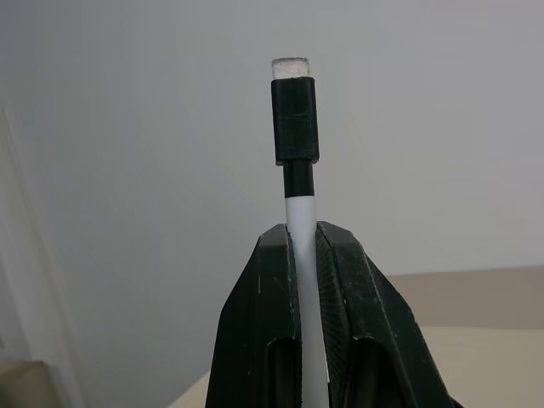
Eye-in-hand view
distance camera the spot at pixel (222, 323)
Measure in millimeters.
63mm.
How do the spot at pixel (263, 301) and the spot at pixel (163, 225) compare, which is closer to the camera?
The spot at pixel (263, 301).
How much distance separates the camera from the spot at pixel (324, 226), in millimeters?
92mm.
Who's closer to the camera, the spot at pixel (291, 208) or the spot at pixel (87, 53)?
The spot at pixel (291, 208).
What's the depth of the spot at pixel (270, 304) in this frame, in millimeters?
63mm.
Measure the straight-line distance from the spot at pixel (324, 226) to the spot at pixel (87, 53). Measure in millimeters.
901mm.
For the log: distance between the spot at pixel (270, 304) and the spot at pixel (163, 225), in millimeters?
785mm.
